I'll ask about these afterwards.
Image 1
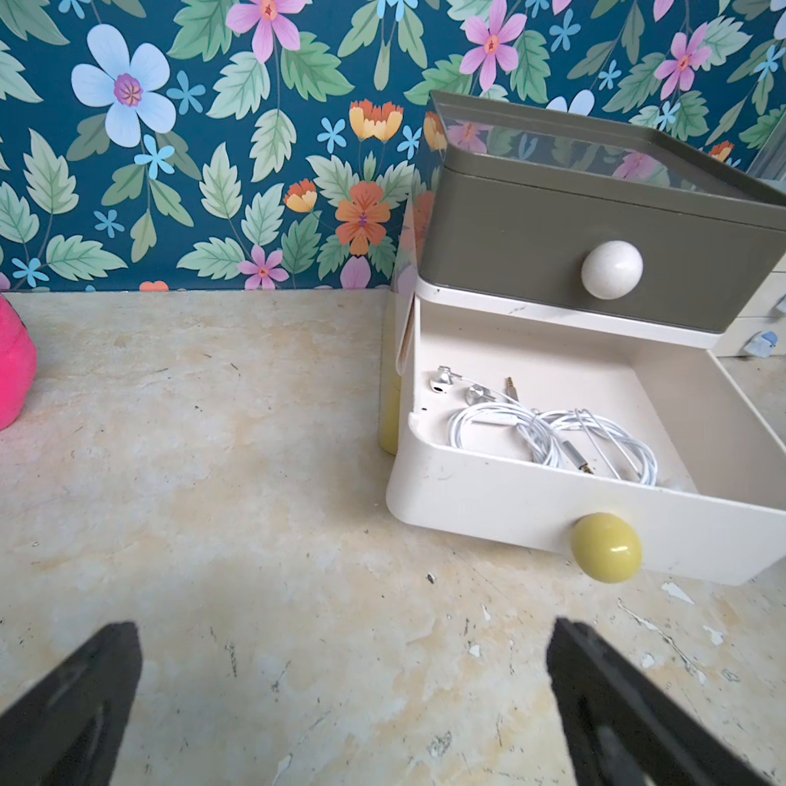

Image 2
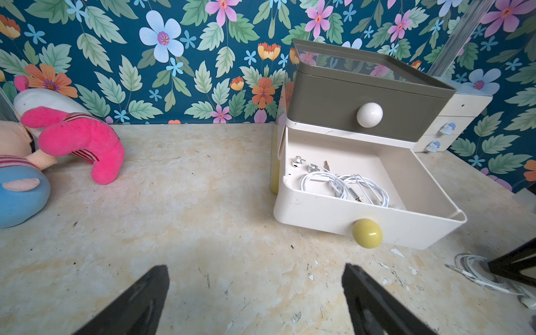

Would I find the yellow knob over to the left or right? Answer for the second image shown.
right

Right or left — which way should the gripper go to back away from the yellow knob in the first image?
left

